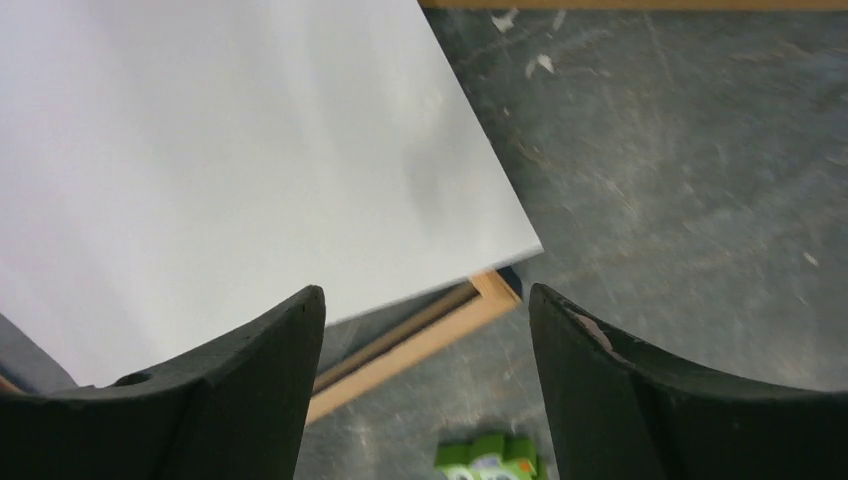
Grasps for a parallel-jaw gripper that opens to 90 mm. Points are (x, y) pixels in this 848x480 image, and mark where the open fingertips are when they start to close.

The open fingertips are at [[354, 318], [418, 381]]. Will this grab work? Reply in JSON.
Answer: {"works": true}

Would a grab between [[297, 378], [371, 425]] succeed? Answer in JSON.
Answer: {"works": false, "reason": "off_balance"}

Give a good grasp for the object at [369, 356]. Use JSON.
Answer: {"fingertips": [[386, 318], [428, 361]]}

